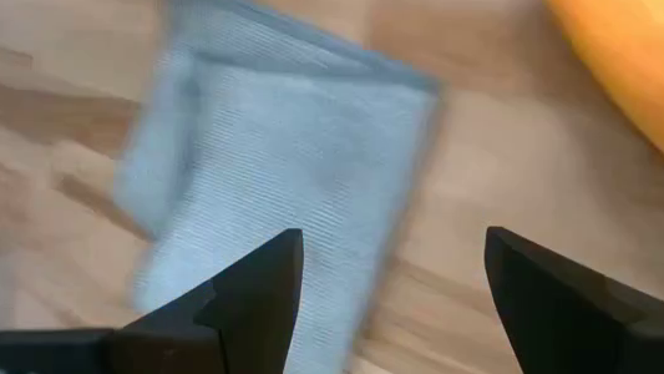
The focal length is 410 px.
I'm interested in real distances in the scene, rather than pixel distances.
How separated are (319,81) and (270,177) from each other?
57 mm

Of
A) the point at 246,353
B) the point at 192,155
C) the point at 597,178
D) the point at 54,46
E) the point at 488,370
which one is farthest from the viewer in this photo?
the point at 54,46

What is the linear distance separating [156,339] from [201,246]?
0.21 metres

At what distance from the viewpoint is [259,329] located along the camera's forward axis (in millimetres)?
74

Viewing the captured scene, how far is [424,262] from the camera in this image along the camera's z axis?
17.7 cm

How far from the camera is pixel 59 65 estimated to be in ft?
1.05

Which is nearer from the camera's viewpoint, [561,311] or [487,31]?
[561,311]

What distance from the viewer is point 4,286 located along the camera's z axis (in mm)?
387

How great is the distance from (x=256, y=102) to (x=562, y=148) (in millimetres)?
151

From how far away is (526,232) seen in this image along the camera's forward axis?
0.15m

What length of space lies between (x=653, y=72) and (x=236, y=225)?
0.658ft

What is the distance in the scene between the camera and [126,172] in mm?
283

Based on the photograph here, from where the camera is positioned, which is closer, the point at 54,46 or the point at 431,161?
the point at 431,161

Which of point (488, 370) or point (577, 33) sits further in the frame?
point (488, 370)

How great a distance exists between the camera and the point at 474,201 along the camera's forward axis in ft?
0.54

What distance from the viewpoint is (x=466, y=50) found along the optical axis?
16.1 cm

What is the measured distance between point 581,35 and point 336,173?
0.12 meters

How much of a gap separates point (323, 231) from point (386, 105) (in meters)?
0.07

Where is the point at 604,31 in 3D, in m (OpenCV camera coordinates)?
(0.085, -0.049, 0.119)

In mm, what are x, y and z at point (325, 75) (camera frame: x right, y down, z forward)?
(-3, -54, 197)

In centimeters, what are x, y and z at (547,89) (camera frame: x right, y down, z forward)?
(8.2, -3.7, 14.7)

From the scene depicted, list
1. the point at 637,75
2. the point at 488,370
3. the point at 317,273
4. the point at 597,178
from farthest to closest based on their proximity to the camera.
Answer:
the point at 317,273
the point at 488,370
the point at 597,178
the point at 637,75

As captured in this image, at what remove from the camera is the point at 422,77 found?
0.17 meters
